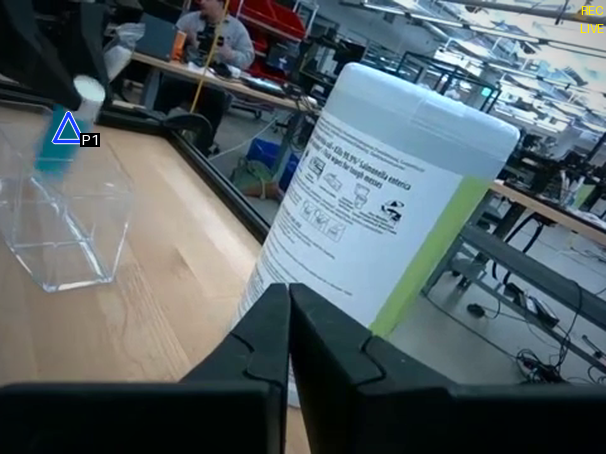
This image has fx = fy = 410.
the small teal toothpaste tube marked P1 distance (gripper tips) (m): 0.237
